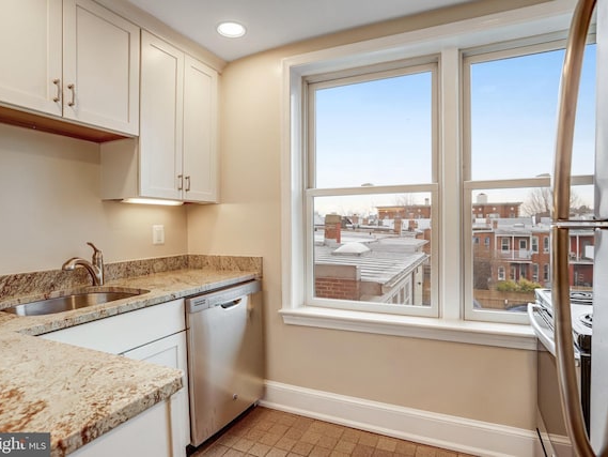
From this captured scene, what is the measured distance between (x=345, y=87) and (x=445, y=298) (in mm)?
1467

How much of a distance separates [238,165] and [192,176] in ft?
1.08

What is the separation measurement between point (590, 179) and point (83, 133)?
8.45 feet

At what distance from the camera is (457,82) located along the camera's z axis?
1.89 metres

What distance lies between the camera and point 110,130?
5.92 ft

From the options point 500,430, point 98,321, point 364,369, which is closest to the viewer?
point 98,321

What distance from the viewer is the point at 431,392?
1904mm

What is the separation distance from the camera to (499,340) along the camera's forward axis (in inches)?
68.4

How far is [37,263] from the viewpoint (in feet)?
5.94

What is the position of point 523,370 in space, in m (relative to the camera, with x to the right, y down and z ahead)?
(1.10, 0.71, 1.71)

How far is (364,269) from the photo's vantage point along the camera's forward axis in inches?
87.4

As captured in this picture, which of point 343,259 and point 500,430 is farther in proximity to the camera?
point 343,259

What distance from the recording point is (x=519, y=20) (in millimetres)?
1687

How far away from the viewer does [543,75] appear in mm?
1788

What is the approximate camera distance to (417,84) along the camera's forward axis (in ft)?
6.88

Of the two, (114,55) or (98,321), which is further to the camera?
(114,55)

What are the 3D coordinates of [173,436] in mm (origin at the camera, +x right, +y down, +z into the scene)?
(-272, 434, 743)

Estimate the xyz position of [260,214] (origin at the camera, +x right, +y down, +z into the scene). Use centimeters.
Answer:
(-29, -9, 238)

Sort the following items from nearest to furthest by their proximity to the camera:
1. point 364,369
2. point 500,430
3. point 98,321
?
1. point 98,321
2. point 500,430
3. point 364,369

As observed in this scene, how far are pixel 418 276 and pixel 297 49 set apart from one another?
1.62 m

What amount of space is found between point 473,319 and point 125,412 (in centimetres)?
183

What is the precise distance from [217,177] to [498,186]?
1.79 metres
